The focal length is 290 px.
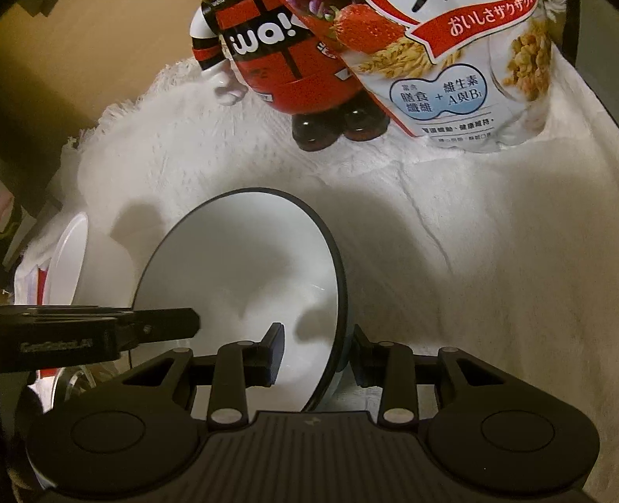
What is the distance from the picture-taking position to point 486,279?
0.492 ft

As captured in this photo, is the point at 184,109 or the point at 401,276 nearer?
the point at 401,276

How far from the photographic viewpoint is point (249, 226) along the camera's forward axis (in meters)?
0.157

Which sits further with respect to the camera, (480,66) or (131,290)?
(131,290)

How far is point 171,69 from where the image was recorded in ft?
0.891

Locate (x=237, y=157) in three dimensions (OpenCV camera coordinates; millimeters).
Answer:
(-73, -95, 278)

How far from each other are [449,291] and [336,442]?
13.6 centimetres

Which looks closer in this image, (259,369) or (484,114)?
(259,369)

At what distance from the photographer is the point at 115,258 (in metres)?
0.265

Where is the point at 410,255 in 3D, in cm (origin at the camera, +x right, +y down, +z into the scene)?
(6.4, 0.2, 17.7)

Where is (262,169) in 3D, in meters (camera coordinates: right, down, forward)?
(-0.043, -0.076, 0.261)

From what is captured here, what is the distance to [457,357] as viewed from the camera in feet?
0.248

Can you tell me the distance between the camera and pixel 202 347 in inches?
6.38

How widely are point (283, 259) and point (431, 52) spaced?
14.3 cm

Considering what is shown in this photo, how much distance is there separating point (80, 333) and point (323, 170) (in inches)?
8.04

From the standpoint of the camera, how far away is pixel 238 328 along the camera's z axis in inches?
6.82

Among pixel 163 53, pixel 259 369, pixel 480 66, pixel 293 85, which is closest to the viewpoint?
pixel 259 369

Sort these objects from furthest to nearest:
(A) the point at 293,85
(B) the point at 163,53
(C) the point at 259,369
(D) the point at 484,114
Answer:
(B) the point at 163,53
(A) the point at 293,85
(D) the point at 484,114
(C) the point at 259,369

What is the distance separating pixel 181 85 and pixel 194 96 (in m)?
0.027

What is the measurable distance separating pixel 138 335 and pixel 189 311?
0.109 ft

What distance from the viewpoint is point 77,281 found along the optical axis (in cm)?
20.6

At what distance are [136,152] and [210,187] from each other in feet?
0.434

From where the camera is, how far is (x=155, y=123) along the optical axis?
0.957ft
